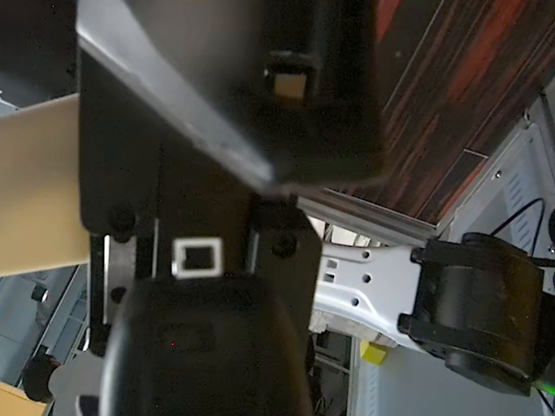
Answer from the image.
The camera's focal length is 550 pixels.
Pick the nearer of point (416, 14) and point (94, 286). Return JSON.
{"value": "point (94, 286)"}
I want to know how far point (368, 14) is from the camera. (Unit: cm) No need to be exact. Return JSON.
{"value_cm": 10}
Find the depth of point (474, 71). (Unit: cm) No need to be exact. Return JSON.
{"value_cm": 65}
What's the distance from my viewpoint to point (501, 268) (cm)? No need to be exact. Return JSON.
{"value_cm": 38}
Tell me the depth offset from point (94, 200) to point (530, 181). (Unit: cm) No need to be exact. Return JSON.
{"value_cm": 49}
